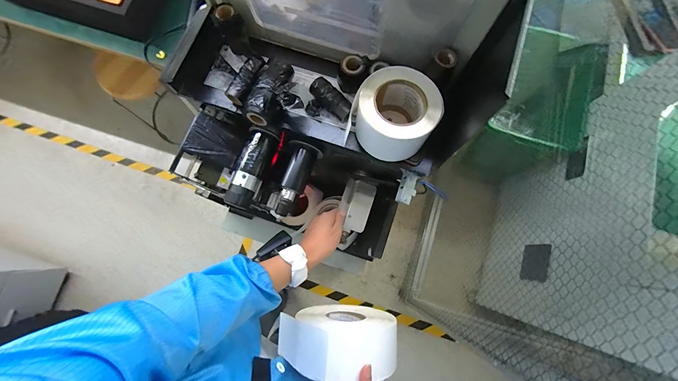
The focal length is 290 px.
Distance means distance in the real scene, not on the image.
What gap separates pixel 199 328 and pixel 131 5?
87.9 cm

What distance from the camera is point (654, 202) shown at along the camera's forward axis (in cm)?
36.0

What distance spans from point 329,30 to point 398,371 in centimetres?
148.0

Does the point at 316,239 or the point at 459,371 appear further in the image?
the point at 459,371

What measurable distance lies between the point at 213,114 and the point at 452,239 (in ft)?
4.02

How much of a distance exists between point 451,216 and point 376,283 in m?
0.49

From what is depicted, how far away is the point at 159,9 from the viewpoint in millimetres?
824

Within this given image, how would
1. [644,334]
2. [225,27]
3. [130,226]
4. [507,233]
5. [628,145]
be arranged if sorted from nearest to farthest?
[644,334], [628,145], [225,27], [507,233], [130,226]

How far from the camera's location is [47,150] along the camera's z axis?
1.62m

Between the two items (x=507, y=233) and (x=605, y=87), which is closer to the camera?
(x=605, y=87)

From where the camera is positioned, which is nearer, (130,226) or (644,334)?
(644,334)

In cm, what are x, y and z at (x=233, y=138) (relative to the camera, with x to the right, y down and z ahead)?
(-20.3, -10.1, 55.9)

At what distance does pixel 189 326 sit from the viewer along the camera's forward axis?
1.239ft

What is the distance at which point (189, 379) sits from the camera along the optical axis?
425 mm

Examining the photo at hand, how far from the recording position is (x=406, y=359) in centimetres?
139.0

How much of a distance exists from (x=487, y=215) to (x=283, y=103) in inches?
46.10

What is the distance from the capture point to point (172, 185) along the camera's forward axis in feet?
4.89

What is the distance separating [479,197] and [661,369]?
1081mm

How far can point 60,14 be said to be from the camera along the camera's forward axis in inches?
32.92

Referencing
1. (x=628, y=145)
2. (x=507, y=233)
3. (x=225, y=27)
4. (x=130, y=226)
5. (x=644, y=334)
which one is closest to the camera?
(x=644, y=334)

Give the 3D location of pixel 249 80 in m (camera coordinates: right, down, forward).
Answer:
(-0.155, -0.191, 0.503)

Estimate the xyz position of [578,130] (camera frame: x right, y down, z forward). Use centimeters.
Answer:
(78.3, -19.7, 94.6)

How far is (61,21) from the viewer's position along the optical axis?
85.1 cm
